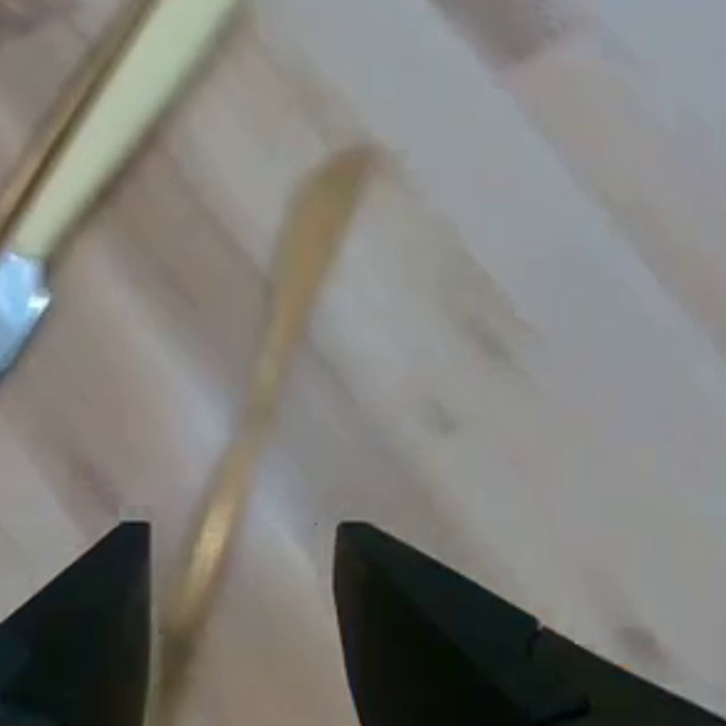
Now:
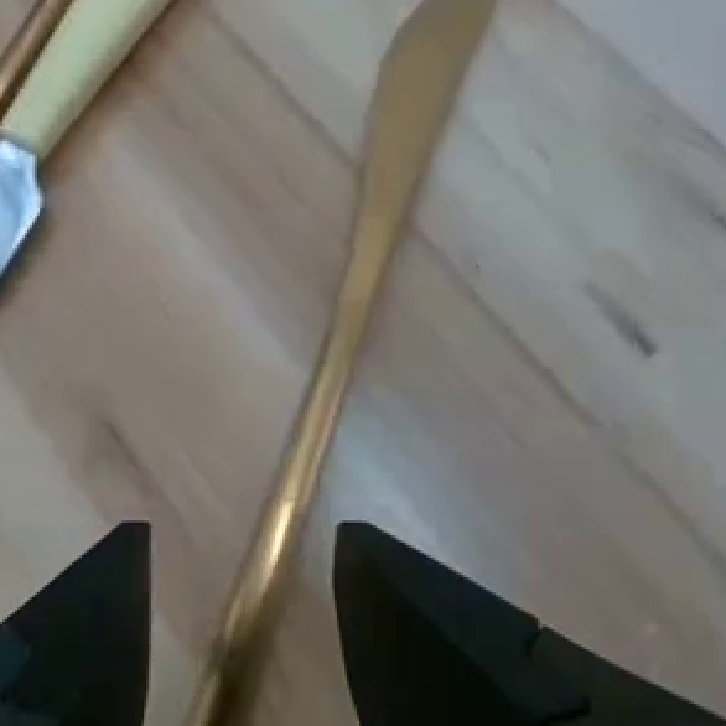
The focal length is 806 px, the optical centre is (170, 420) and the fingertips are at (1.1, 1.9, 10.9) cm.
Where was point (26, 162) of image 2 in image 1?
[34, 266]
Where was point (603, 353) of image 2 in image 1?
[418, 432]
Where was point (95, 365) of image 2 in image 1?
[79, 423]
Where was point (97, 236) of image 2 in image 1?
[82, 326]
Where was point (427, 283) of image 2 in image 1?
[309, 374]
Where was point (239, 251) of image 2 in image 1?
[182, 342]
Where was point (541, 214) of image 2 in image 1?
[387, 331]
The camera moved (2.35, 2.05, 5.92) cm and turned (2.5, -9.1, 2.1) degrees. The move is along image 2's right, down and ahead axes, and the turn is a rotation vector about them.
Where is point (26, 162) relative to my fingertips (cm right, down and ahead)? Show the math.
Same point in image 1: (34, 266)
Lens distortion: small
With the camera's turn undone = (34, 266) rotated by (-2.5, 9.1, -2.1) degrees = (159, 307)
Shift in y = 307 − 162 = 145 px
Pixels from centre = 307 − 420 = -113 px
Depth = (focal length × move down − pixels from centre × move ahead) / shift = (806 × 2.05 − (-113) × 5.92) / 145 = (1652.3 − (-668.96)) / 145 = 2321.26 / 145 = 16.0 cm
Right of the camera = (x − centre x) × depth / focal length = (26 − 170) × 16.0 / 806 = -2.9 cm
Down from the camera = (y − centre y) × depth / focal length = (162 − 420) × 16.0 / 806 = -5.1 cm
Offset = (right, down, depth) − fingertips = (-2.9, -5.1, 16.0) − (1.1, 1.9, 10.9) = (-4.0, -7.0, 5.1) cm
Is that point where the fingertips would close? no
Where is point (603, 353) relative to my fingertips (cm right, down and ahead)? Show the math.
Same point in image 1: (418, 432)
Lens distortion: small
With the camera's turn undone = (418, 432) rotated by (-2.5, 9.1, -2.1) degrees = (568, 457)
Shift in y = 457 − 353 = 104 px
Pixels from centre = 457 − 420 = 37 px
Depth = (focal length × move down − pixels from centre × move ahead) / shift = (806 × 2.05 − 37 × 5.92) / 104 = (1652.3 − 219.04) / 104 = 1433.26 / 104 = 13.8 cm
Right of the camera = (x − centre x) × depth / focal length = (603 − 170) × 13.8 / 806 = 7.4 cm
Down from the camera = (y − centre y) × depth / focal length = (353 − 420) × 13.8 / 806 = -1.1 cm
Offset = (right, down, depth) − fingertips = (7.4, -1.1, 13.8) − (1.1, 1.9, 10.9) = (6.3, -3.0, 2.9) cm
Is that point where the fingertips would close? no
